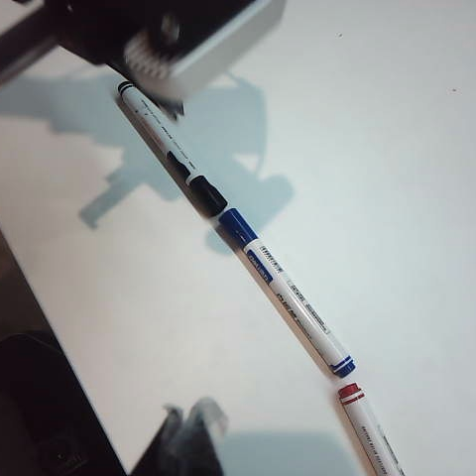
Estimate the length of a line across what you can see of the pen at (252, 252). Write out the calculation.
Real size: about 29.8 cm
Edges: (121, 83), (346, 374)
Size in the image = sqrt((346 - 121)^2 + (374 - 83)^2) = 368 px
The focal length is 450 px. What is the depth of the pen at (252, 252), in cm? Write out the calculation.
Depth = focal length * real size / size in the image = 450 * 29.8 / 368 = 36.4 cm
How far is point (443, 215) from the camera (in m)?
0.364
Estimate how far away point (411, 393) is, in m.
0.310
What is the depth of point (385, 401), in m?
0.307
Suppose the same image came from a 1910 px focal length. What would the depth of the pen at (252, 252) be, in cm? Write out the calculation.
Depth = focal length * real size / size in the image = 1910 * 29.8 / 368 = 154.7 cm
